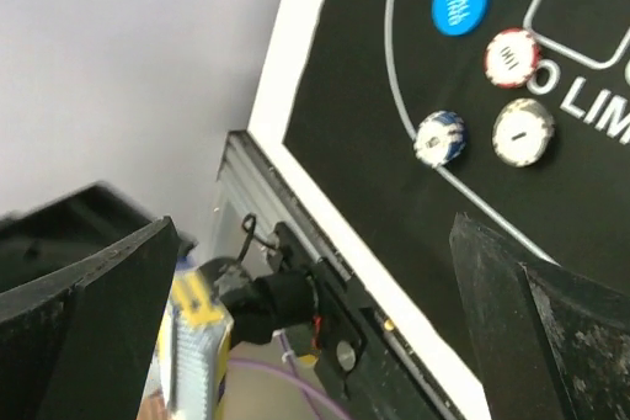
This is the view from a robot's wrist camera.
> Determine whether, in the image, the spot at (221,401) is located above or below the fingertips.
below
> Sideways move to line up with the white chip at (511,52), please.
13.2 cm right
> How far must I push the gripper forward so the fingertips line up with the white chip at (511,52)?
19.4 cm
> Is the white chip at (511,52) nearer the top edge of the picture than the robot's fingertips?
yes
